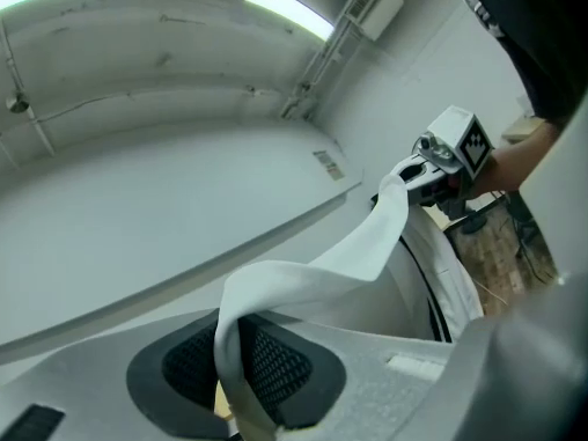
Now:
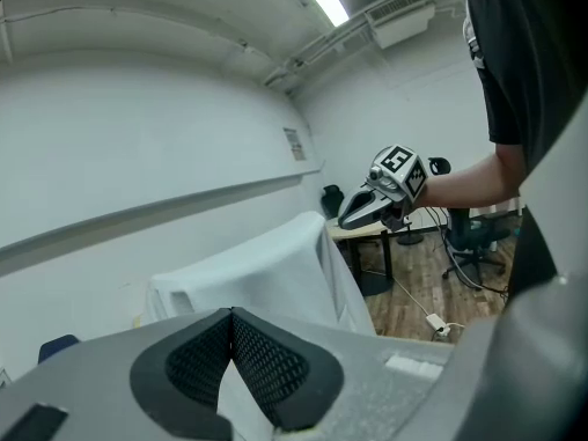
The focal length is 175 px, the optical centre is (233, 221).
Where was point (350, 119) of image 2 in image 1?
[373, 121]
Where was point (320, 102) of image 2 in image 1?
[338, 115]
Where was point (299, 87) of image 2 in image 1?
[314, 108]
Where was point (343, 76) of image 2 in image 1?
[351, 82]
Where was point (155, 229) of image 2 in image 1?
[215, 283]
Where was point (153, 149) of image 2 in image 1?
[199, 211]
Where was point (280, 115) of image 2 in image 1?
[306, 141]
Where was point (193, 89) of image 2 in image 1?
[220, 145]
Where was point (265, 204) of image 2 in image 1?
[316, 234]
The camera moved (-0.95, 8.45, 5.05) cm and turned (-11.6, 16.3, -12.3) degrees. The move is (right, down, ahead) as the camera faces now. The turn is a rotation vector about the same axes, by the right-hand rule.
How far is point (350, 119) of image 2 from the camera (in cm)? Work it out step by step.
Same point in image 1: (373, 121)
Lens distortion: too large to triangulate
Estimated depth ≈ 236.1 cm
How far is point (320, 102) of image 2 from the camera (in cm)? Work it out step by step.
Same point in image 1: (338, 115)
Lens distortion: too large to triangulate
Estimated depth ≈ 260.7 cm
